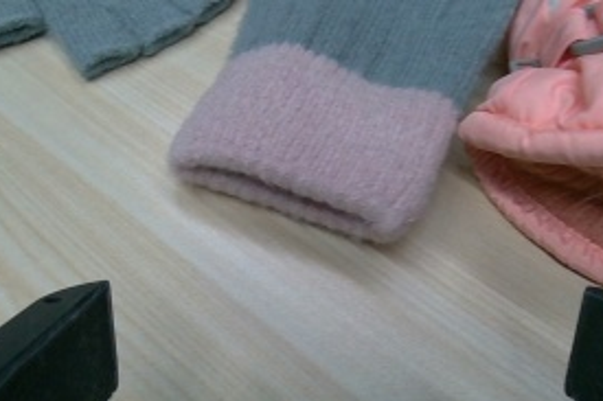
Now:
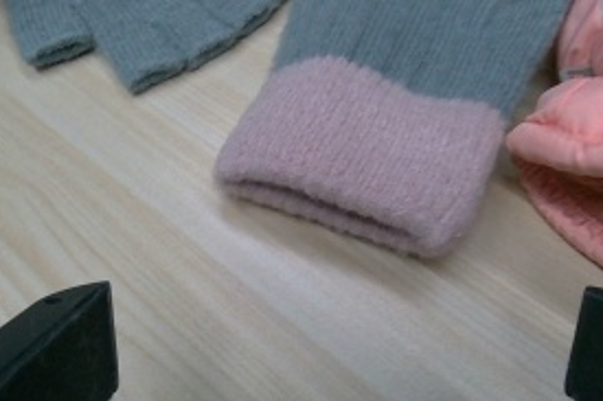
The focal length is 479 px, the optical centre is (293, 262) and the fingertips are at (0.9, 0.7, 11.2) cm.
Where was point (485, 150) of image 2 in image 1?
[438, 137]
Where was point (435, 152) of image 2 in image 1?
[389, 139]
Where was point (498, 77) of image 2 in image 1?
[452, 68]
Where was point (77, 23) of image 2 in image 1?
[28, 4]
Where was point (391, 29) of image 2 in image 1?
[348, 19]
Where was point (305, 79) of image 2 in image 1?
[262, 66]
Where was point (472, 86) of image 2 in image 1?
[427, 76]
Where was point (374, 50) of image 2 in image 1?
[331, 38]
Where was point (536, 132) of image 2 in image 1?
[485, 120]
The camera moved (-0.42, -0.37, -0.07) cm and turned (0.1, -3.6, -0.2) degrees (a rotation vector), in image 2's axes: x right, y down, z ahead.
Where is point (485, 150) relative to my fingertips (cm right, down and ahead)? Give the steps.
Same point in image 1: (438, 137)
Lens distortion: small
Without the rotation = (438, 137) rotated by (-0.1, 3.6, 0.2) degrees = (472, 136)
Parallax in y = 136 − 150 = -14 px
Pixels from centre = 136 − 262 = -126 px
Depth = (focal length × move down − pixels from centre × move ahead) ÷ parallax = (479 × (-0.37) − (-126) × (-0.07)) ÷ (-14) = (-177.23 − 8.82) ÷ (-14) = -186.05 ÷ (-14) = 13.3 cm
Right of the camera = (x − centre x) × depth ÷ focal length = (485 − 293) × 13.3 ÷ 479 = 5.3 cm
Down from the camera = (y − centre y) × depth ÷ focal length = (150 − 262) × 13.3 ÷ 479 = -3.1 cm
Offset = (right, down, depth) − fingertips = (5.3, -3.1, 13.3) − (0.9, 0.7, 11.2) = (4.4, -3.8, 2.1) cm
If I closed now, would that point be between the fingertips? no
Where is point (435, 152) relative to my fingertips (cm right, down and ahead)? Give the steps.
Same point in image 1: (389, 139)
Lens distortion: small
Without the rotation = (389, 139) rotated by (-0.1, 3.6, 0.2) degrees = (421, 138)
Parallax in x = 421 − 435 = -14 px
Pixels from centre = 421 − 293 = 128 px
Depth = (focal length × move right − pixels from centre × move ahead) ÷ parallax = (479 × (-0.42) − 128 × (-0.07)) ÷ (-14) = (-201.18 − (-8.96)) ÷ (-14) = -192.22 ÷ (-14) = 13.7 cm
Right of the camera = (x − centre x) × depth ÷ focal length = (435 − 293) × 13.7 ÷ 479 = 4.1 cm
Down from the camera = (y − centre y) × depth ÷ focal length = (152 − 262) × 13.7 ÷ 479 = -3.1 cm
Offset = (right, down, depth) − fingertips = (4.1, -3.1, 13.7) − (0.9, 0.7, 11.2) = (3.2, -3.8, 2.5) cm
If I closed now, would that point be between the fingertips? no
